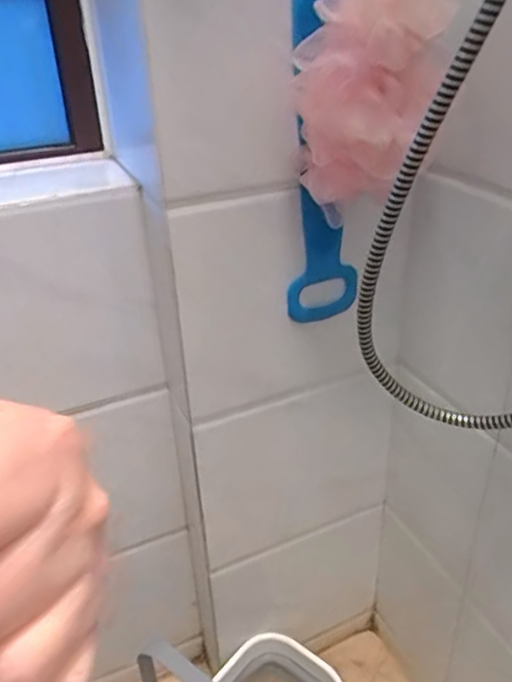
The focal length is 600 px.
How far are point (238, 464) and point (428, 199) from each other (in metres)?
0.500

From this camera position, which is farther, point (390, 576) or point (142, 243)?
point (390, 576)

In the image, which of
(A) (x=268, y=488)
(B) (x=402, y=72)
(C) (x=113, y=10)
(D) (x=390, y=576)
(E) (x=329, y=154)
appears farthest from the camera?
(D) (x=390, y=576)

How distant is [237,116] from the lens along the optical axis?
0.608 meters

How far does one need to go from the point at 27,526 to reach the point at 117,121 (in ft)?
2.277

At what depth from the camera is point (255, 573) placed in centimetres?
108.4

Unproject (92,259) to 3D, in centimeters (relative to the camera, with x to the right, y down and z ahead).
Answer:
(-19.7, -9.8, 72.4)

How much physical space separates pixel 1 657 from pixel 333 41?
1.755ft

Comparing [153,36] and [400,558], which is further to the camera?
[400,558]

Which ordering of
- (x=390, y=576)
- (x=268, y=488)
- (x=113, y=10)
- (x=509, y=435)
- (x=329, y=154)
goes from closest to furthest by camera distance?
1. (x=329, y=154)
2. (x=113, y=10)
3. (x=509, y=435)
4. (x=268, y=488)
5. (x=390, y=576)

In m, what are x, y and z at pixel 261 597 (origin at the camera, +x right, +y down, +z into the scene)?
(0.009, 0.464, 1.092)

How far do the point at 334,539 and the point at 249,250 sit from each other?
0.614 metres

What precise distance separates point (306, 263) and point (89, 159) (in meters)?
0.347

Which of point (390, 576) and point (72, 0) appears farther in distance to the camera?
point (390, 576)

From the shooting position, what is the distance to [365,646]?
1.230 metres

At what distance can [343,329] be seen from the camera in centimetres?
88.1

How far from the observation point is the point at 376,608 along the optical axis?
123.0cm

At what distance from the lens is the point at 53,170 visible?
822 mm

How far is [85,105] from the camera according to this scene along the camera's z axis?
80.5cm

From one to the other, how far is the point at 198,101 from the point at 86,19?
0.271 m

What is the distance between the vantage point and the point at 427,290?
85.1cm

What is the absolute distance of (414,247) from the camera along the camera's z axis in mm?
836

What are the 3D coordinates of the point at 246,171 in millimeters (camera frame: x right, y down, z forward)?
(-11, -185, 651)
